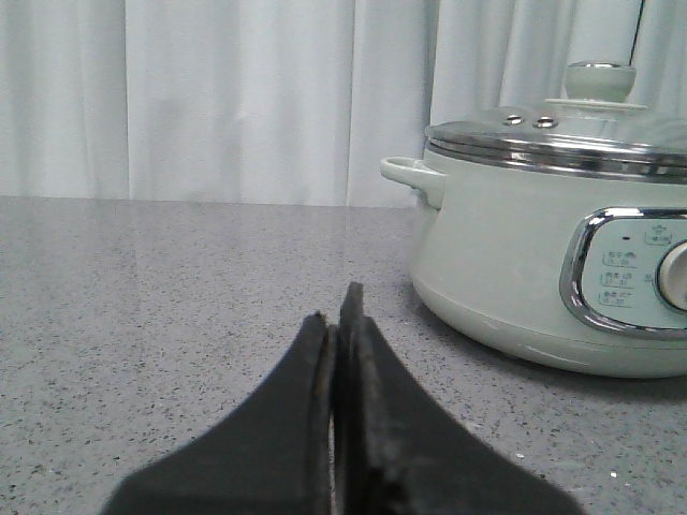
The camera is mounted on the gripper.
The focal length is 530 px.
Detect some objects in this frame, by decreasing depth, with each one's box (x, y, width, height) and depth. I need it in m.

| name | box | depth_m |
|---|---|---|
| white curtain | [0, 0, 687, 206] | 0.745 |
| white slow cooker | [381, 61, 306, 317] | 0.303 |

